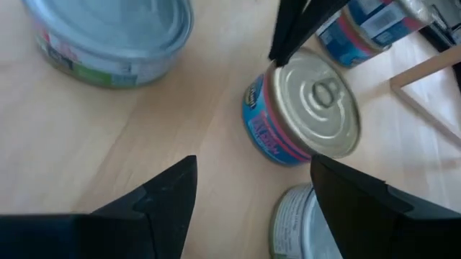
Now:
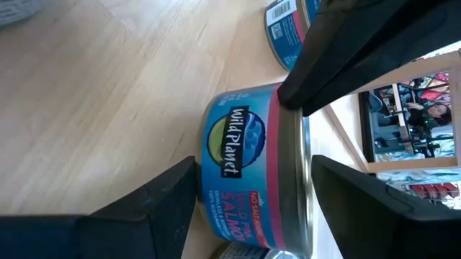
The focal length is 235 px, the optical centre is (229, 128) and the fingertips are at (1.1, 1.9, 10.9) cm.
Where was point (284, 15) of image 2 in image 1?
[330, 23]
